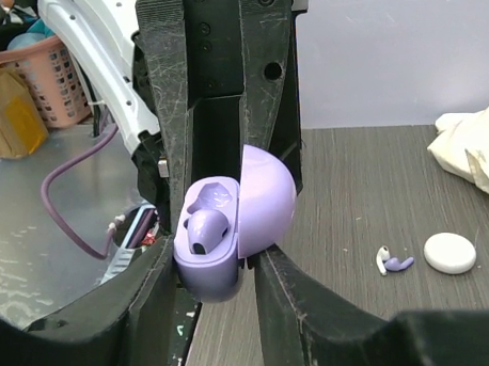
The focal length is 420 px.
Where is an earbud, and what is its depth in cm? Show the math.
Position in the image: (207, 224)
Edges: (188, 234), (229, 227)
Size in pixels = sqrt((229 - 188)^2 + (234 - 227)^2) = 42 px
Actual size ≈ 1.3 cm
Depth = focal length * actual size / size in pixels = 420 * 1.3 / 42 = 13.0 cm
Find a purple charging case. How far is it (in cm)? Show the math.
Position in the image: (235, 235)
Edges: (182, 278), (278, 160)
Size in pixels = sqrt((278 - 182)^2 + (278 - 160)^2) = 152 px
Actual size ≈ 4.8 cm
Depth = focal length * actual size / size in pixels = 420 * 4.8 / 152 = 13.3 cm
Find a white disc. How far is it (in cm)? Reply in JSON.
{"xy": [448, 253], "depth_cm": 43.1}
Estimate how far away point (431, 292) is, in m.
0.42
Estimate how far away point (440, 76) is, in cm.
66.3
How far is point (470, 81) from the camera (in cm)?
65.7
